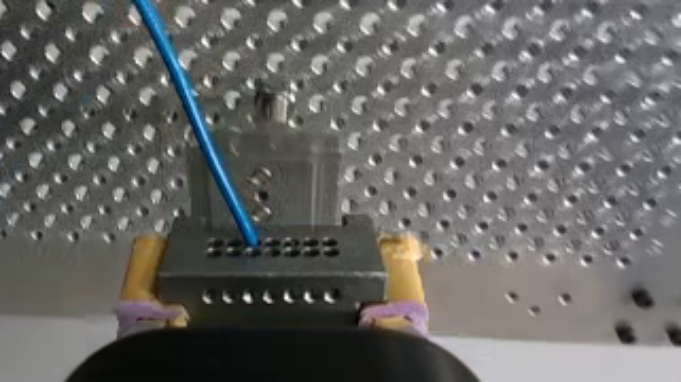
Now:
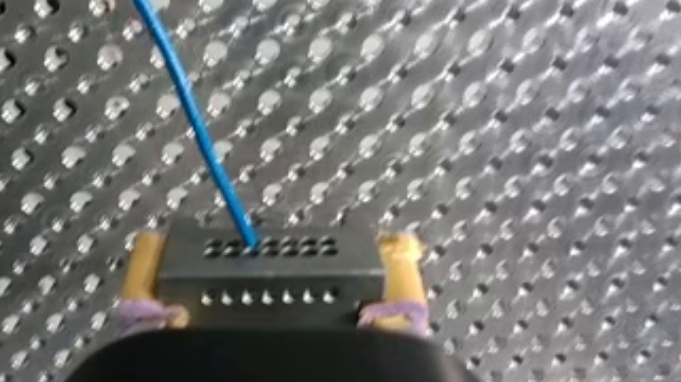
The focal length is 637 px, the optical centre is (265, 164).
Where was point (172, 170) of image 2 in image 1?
[185, 33]
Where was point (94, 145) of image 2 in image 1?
[113, 3]
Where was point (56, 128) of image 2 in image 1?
out of view
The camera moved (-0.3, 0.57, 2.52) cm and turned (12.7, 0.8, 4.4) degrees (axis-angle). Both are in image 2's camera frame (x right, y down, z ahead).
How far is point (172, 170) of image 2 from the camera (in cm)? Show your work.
In image 1: (185, 33)
Lens distortion: small
With the camera's turn undone = (185, 33) rotated by (-12.7, -0.8, -4.4) degrees = (173, 182)
Parallax in y = 182 - 170 = 12 px
Pixels from centre = 182 - 164 = 18 px
Depth = (focal length * move down - pixels from centre * move ahead) / parallax = (637 * 0.57 - 18 * 2.52) / 12 = (363.09 - 45.36) / 12 = 317.73 / 12 = 26.5 cm
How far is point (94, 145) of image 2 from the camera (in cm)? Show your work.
In image 1: (113, 3)
Lens distortion: small
With the camera's turn undone = (113, 3) rotated by (-12.7, -0.8, -4.4) degrees = (102, 159)
Parallax in y = 159 - 145 = 14 px
Pixels from centre = 159 - 164 = -5 px
Depth = (focal length * move down - pixels from centre * move ahead) / parallax = (637 * 0.57 - (-5) * 2.52) / 14 = (363.09 - (-12.6)) / 14 = 375.69 / 14 = 26.8 cm
